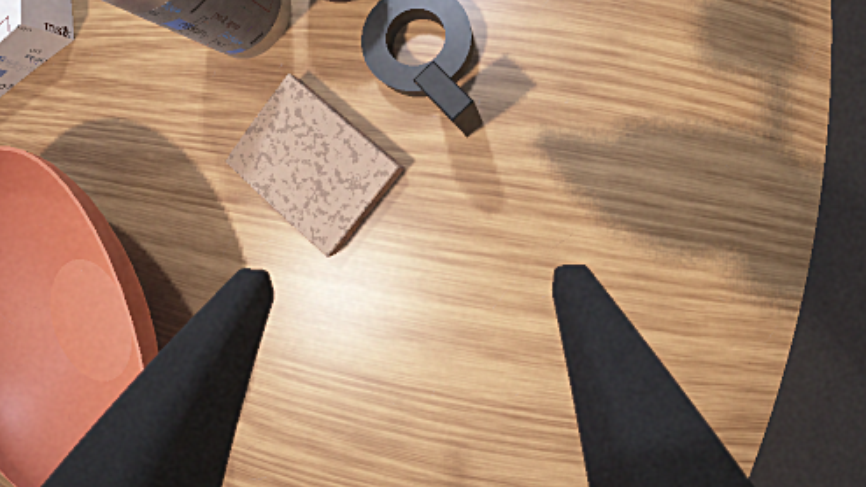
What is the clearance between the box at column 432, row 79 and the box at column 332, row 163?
1.4 in
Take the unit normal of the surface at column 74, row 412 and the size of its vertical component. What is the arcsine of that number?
55 degrees
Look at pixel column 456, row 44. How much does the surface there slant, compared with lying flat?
0 degrees
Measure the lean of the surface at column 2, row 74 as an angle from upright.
0 degrees
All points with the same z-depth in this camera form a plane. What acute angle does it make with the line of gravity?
79 degrees
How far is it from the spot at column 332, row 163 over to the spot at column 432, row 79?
3.5 in
